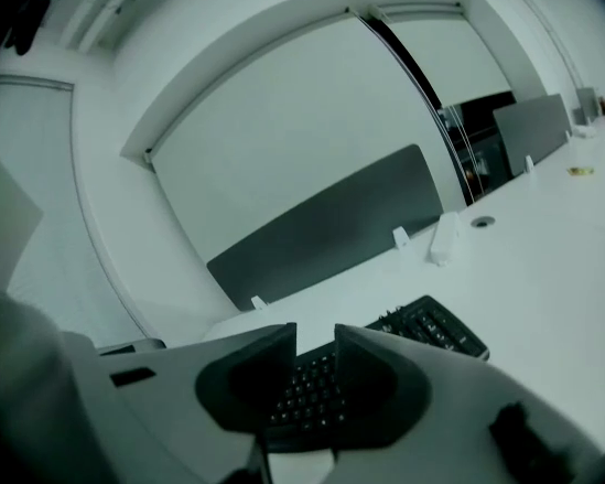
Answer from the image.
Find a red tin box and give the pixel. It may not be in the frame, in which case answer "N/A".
N/A

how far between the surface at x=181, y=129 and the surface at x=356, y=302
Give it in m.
About 1.033 meters

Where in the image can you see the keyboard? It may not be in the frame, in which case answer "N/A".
x=432, y=326

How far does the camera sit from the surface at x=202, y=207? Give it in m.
About 0.721 meters

